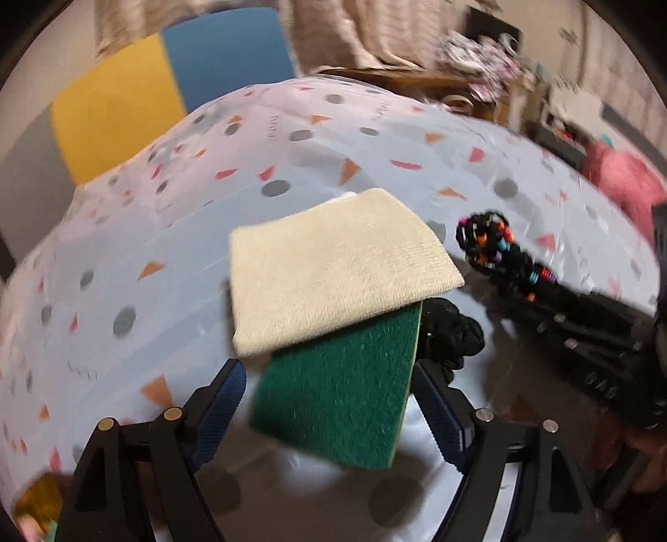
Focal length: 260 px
Question: What's the distance from my viewpoint to the green-and-yellow scouring sponge at (342, 392)?
Options: 2 in | 4 in
Answer: 4 in

Question: From where this photo was taken, how far away is the cream folded cloth at (334, 267)? No need to be exact.
Answer: 4 in.

Question: How far is the surface at (263, 477) from me, looking through this camera?
Options: 8 in | 4 in
Answer: 4 in

Question: which of the surface at (435, 137) and the surface at (367, 426) does the camera see from farther away
Options: the surface at (367, 426) | the surface at (435, 137)
Answer: the surface at (435, 137)

Question: Work out how far the surface at (501, 324) is from the camera's viewpoint.
Options: 9 in | 6 in
Answer: 6 in

Question: Given the surface at (170, 244) and the surface at (263, 505), return the one farther from the camera.
Options: the surface at (263, 505) | the surface at (170, 244)
Answer: the surface at (170, 244)

Question: What's the camera's distance to the surface at (323, 384)?
Options: 3 in | 2 in | 4 in
Answer: 4 in

